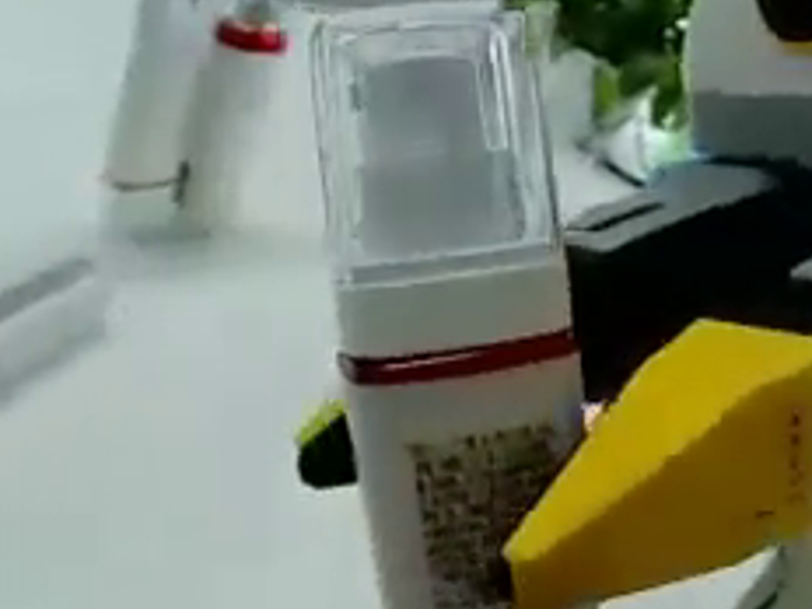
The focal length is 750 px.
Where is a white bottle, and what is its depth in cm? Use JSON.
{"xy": [463, 369], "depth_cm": 8.3}
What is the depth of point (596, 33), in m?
1.01
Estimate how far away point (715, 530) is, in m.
0.08
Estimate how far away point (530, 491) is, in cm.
8.7
